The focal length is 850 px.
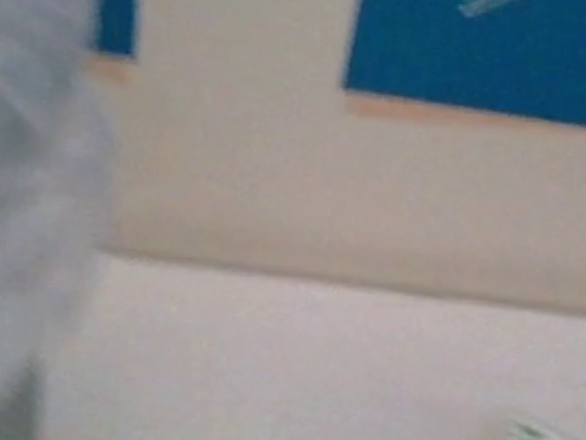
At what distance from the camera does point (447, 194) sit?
0.56 m

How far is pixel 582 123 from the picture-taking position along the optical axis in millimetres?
532

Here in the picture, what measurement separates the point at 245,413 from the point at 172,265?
137mm

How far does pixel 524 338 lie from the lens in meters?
0.56

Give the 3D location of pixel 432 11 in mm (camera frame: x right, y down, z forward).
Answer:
(81, -119, 493)

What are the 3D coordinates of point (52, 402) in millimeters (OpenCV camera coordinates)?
(-129, 98, 451)

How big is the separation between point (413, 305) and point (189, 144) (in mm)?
181

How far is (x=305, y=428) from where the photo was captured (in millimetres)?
462

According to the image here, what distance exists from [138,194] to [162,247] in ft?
0.15

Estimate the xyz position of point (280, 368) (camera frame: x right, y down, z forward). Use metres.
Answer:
(-0.007, 0.088, 0.498)

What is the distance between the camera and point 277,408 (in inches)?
18.50

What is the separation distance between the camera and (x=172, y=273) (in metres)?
0.56

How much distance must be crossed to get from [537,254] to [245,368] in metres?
0.23

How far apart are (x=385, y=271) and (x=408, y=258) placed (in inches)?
0.77

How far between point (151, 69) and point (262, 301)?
160mm

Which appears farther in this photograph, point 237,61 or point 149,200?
point 149,200

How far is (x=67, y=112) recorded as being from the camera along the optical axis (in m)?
0.21

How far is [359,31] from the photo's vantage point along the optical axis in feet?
1.64

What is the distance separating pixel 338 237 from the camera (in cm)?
58.2
